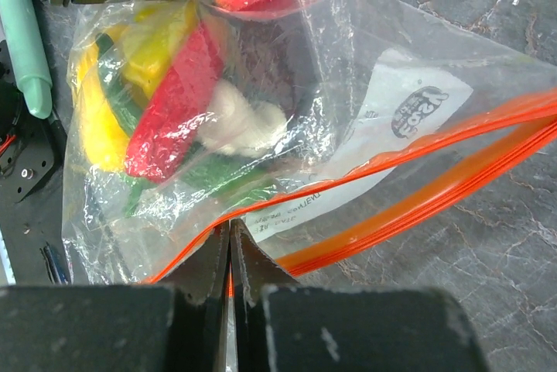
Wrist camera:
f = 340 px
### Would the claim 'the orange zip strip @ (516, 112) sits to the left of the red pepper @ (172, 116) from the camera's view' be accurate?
No

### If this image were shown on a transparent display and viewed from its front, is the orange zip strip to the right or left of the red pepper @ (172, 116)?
Right

